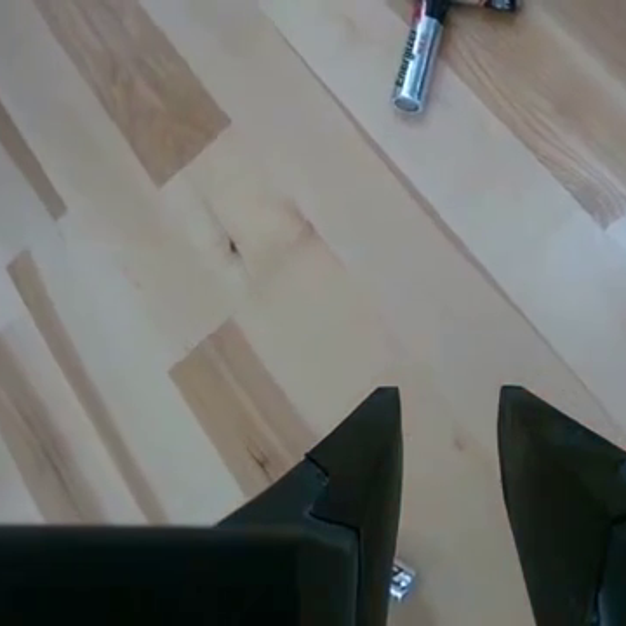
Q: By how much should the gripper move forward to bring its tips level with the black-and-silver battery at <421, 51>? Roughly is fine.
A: 0.16 meters
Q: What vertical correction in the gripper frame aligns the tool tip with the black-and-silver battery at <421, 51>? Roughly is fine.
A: 0.08 meters up
